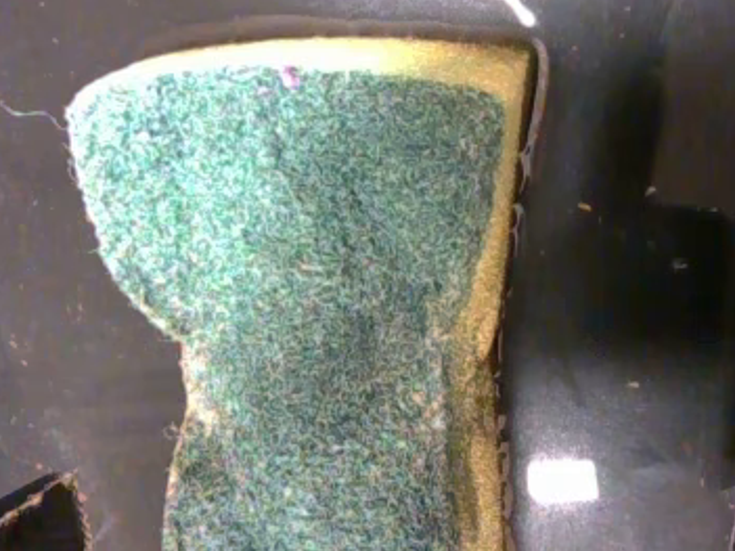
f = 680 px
Find the gripper displacement, left-right and up-down in the camera view, that aligns it with the sponge at <331, 309>.
Answer: 1.0 centimeters left; 2.7 centimeters up
